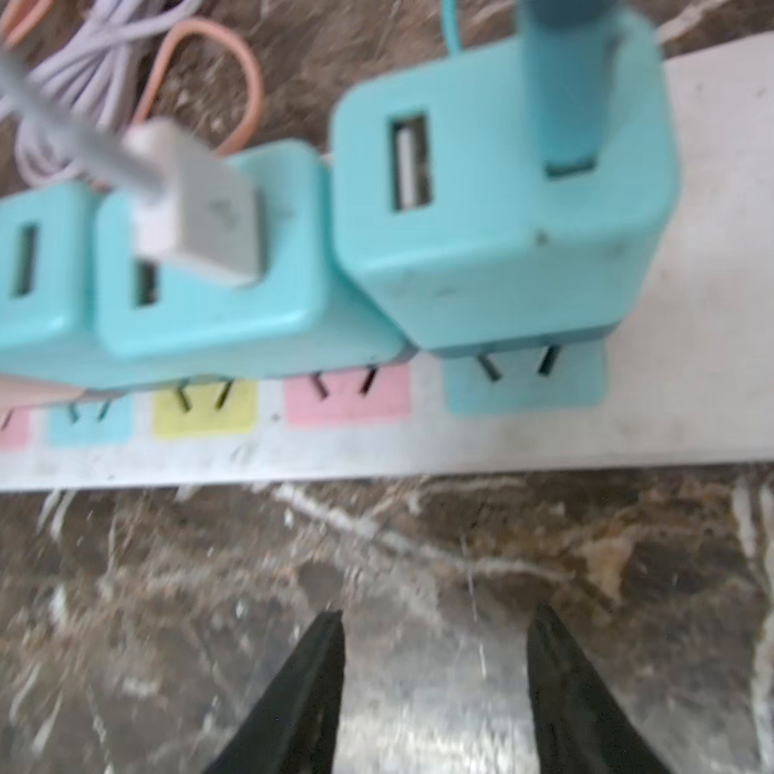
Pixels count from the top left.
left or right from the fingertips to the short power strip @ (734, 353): Right
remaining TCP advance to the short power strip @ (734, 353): 0.02 meters
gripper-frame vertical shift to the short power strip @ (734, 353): Up by 0.05 meters
